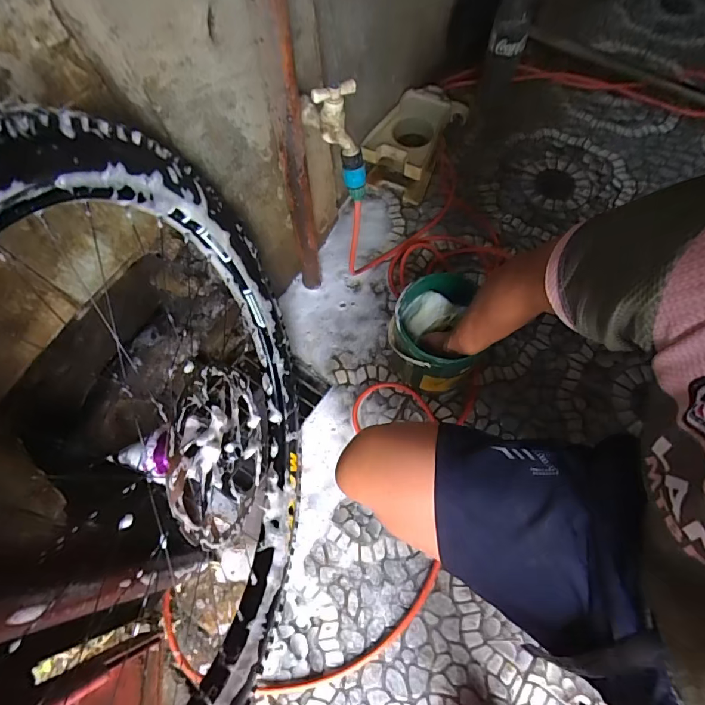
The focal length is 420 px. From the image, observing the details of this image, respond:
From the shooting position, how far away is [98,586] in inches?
18.44

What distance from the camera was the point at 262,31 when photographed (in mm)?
477

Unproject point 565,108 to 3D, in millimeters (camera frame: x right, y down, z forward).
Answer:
(564, -646, 1111)

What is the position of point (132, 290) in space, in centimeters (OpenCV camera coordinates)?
(-35.3, -9.9, 67.4)

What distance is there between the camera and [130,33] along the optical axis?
41.3 centimetres

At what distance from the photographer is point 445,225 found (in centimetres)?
100.3

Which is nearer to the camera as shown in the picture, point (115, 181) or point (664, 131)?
point (115, 181)

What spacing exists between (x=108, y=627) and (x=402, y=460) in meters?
0.521

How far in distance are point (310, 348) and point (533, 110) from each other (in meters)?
0.861

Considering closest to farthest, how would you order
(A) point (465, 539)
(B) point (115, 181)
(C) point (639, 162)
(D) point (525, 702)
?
(B) point (115, 181) < (A) point (465, 539) < (D) point (525, 702) < (C) point (639, 162)

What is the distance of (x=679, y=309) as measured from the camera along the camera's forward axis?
0.776 ft

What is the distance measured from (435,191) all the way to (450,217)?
89 mm

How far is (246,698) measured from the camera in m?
0.527

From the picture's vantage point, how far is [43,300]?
0.549 m

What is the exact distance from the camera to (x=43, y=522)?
445mm

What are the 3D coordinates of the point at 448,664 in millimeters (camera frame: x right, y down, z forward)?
(154, 501, 676)

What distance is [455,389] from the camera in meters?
0.847

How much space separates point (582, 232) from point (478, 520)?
32.3cm

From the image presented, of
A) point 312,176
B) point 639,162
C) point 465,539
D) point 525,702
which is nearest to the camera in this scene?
point 465,539

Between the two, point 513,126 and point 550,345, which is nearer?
point 550,345

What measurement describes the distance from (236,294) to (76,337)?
25.5cm

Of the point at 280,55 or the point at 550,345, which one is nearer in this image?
the point at 280,55

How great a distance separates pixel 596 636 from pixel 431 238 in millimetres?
788
